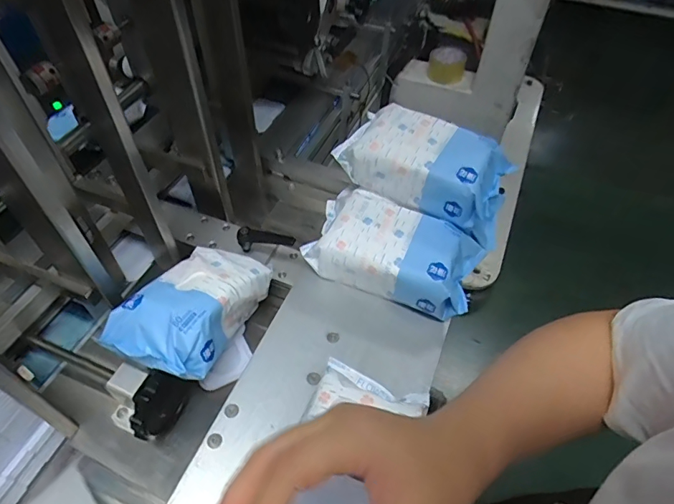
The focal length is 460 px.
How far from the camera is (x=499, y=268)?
5.232 feet

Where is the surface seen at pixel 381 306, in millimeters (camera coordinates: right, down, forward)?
(50, 62, 516)

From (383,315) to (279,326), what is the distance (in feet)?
0.384

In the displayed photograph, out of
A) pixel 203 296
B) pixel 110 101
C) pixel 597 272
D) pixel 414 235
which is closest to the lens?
pixel 110 101

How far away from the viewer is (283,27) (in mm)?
651

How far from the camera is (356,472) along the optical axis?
202mm

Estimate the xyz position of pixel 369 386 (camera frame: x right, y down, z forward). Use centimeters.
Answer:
(3.0, 12.3, 41.6)

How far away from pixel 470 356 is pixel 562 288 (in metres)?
0.474

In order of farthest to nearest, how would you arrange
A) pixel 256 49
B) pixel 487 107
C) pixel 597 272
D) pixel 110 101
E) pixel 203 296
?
pixel 597 272
pixel 487 107
pixel 256 49
pixel 203 296
pixel 110 101

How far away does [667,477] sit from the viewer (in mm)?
230

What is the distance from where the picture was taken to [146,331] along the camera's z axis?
1.372 feet

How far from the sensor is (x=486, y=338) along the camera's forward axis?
159.4 centimetres

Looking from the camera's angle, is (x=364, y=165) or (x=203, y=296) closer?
(x=203, y=296)

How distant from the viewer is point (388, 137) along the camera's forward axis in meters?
0.506

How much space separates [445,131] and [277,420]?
0.353 meters

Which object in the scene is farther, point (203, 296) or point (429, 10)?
point (429, 10)

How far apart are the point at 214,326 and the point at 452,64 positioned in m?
0.895

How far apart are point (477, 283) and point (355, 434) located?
4.875 ft

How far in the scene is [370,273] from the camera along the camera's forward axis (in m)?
0.485

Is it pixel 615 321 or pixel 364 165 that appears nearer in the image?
pixel 615 321

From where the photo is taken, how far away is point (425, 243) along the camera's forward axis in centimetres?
48.7

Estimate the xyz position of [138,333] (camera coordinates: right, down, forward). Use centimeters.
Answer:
(-18.3, 7.6, 42.1)

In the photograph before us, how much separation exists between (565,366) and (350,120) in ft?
2.110
